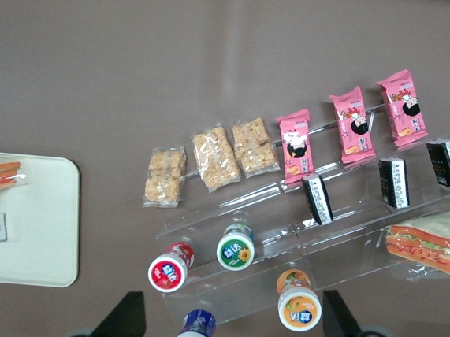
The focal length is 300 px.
> The pink snack packet at (398,90), length end to end? (Unit: cm)
12.2
> Width across the pink snack packet at (398,90), please. (Unit: cm)
5.3
> What is the distance between the camera and the pink snack packet at (398,90)? (Unit: cm)
51.6
